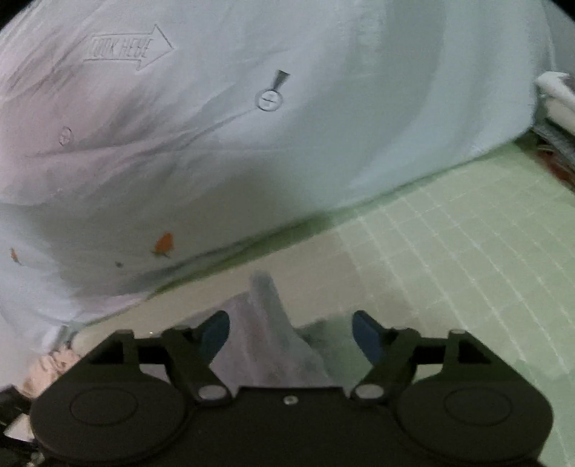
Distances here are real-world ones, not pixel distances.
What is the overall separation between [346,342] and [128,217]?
0.327 m

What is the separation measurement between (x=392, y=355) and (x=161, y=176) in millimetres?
315

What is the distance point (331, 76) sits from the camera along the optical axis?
0.809 ft

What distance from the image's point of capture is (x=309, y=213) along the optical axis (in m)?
0.403

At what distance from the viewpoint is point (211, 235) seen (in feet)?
1.273

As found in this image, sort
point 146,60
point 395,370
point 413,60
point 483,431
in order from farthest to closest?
point 413,60 → point 146,60 → point 395,370 → point 483,431

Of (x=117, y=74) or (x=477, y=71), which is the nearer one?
(x=117, y=74)

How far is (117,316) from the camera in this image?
48.9 cm

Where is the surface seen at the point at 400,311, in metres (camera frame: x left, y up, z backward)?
(-0.114, -0.066, -0.262)

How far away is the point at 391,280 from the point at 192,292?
12.54 inches

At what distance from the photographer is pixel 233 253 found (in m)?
0.428

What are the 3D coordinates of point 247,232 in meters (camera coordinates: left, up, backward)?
(0.067, 0.026, -0.399)

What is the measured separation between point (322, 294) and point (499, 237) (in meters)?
0.238

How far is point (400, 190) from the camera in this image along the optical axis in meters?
0.391

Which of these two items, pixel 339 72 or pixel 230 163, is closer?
pixel 339 72

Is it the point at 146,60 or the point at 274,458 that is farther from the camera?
the point at 146,60

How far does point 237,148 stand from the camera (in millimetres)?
288

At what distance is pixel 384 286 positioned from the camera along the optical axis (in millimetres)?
292

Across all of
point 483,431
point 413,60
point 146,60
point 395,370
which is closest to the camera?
point 483,431

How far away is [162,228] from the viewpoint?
0.354m

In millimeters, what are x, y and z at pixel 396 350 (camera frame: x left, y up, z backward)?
(-33, -32, -76)

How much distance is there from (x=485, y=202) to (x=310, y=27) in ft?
1.032

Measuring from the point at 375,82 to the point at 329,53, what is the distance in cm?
6.9
